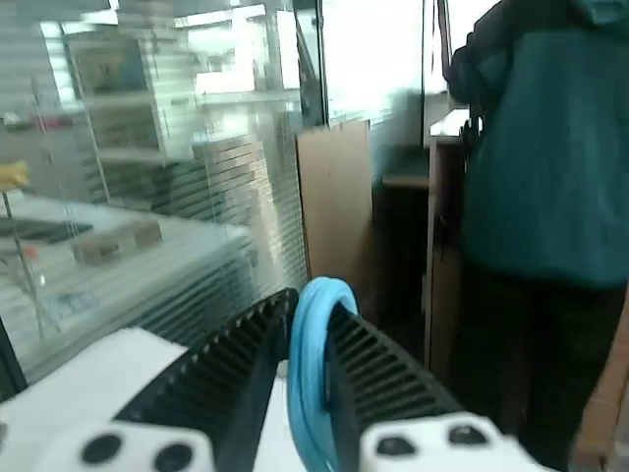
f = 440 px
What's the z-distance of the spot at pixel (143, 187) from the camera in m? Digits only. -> 0.888
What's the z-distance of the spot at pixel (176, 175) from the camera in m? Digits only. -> 0.954
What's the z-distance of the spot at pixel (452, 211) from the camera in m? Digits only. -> 1.266
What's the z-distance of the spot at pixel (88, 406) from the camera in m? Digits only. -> 0.609
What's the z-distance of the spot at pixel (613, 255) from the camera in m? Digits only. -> 0.919
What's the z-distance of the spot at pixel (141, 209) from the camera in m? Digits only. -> 0.887
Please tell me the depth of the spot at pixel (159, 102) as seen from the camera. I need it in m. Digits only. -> 0.897
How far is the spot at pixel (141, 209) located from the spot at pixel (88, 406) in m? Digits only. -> 0.401
